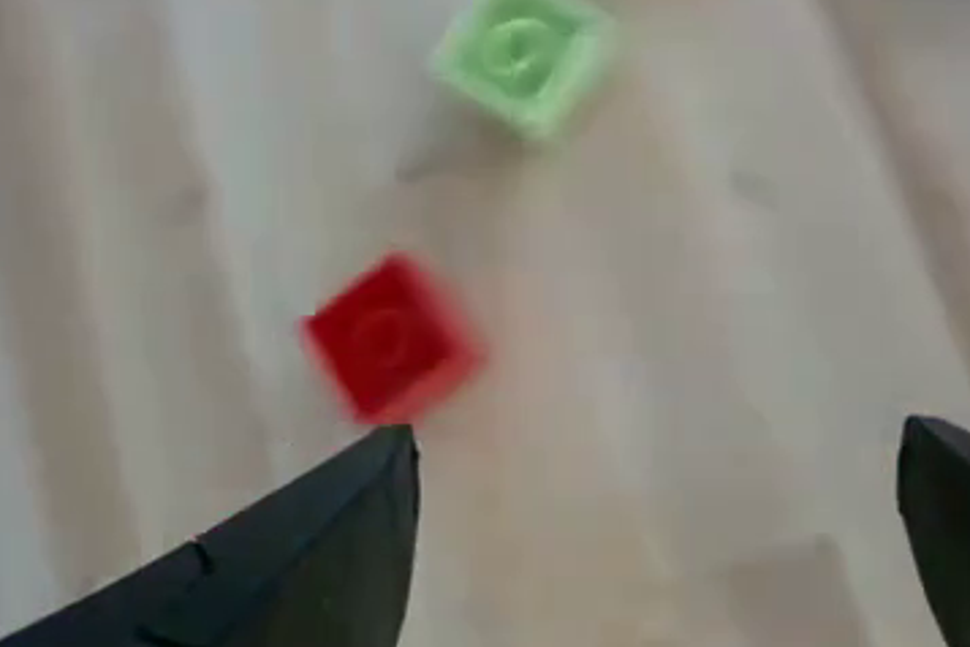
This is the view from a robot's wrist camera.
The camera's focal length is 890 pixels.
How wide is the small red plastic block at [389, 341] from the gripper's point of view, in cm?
around 3.3 cm
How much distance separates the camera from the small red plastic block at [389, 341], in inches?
around 8.5 in
